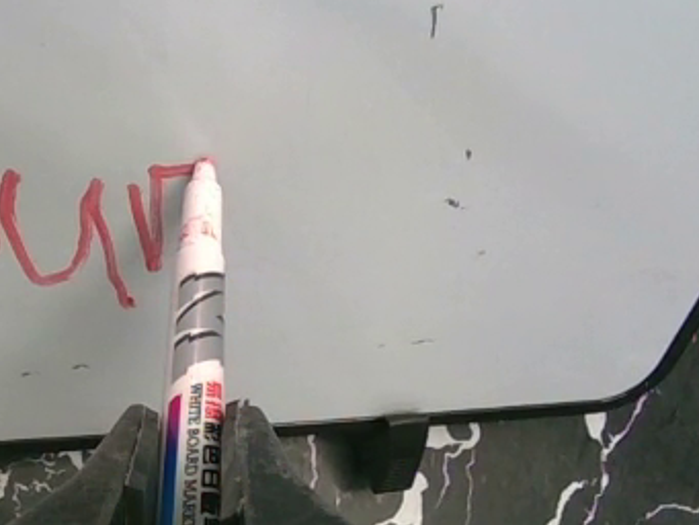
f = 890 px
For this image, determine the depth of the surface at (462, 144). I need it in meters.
I'd estimate 0.203 meters.

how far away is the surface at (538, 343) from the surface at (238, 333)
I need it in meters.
Somewhere around 0.085 meters.

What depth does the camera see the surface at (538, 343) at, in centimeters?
Depth: 25.4 centimeters.

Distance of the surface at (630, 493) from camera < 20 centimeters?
no

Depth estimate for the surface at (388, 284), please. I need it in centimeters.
The surface at (388, 284) sits about 22.7 centimeters away.

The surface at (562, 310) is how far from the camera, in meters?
0.247 meters from the camera.

